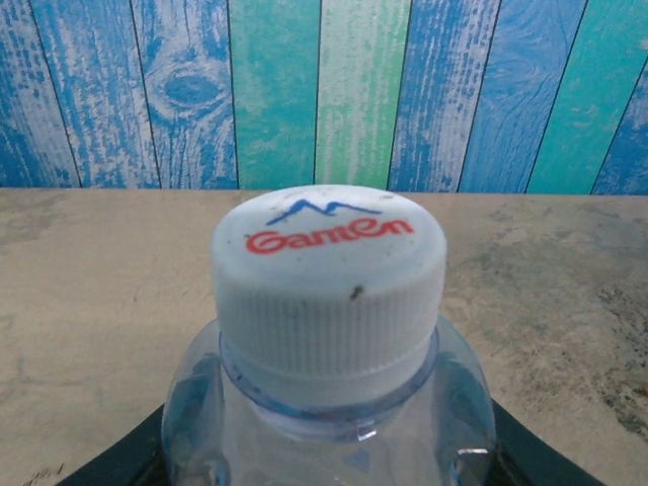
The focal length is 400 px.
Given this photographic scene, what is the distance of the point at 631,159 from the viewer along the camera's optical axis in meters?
0.516

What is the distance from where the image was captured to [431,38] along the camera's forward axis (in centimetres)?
42.7

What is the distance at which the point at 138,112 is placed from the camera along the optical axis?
443 millimetres

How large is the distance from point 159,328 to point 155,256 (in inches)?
3.69

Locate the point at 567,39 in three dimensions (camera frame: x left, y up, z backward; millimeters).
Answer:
(-270, 227, -436)

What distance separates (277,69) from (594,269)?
0.381 meters

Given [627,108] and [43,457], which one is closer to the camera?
[43,457]

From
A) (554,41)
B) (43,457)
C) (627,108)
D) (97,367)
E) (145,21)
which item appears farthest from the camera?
(627,108)

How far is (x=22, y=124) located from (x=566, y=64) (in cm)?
62.2

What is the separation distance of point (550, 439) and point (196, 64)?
45.2 centimetres

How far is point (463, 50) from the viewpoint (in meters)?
0.435

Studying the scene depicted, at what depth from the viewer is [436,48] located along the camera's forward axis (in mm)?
432

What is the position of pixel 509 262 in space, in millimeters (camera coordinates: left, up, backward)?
(-175, -18, -375)

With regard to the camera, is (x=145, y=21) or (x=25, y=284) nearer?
(x=25, y=284)

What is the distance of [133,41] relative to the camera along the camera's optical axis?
40.7cm

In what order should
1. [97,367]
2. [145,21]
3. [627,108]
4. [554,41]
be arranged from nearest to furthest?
1. [97,367]
2. [145,21]
3. [554,41]
4. [627,108]

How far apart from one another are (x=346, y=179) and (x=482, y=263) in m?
0.205

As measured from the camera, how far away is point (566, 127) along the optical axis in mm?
487

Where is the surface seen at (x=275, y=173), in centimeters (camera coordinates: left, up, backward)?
(6.2, 8.7, -49.2)

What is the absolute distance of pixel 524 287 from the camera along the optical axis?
1.128 ft

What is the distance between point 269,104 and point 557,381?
38.2 centimetres

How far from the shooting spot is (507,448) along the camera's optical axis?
0.062 meters

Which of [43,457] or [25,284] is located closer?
[43,457]
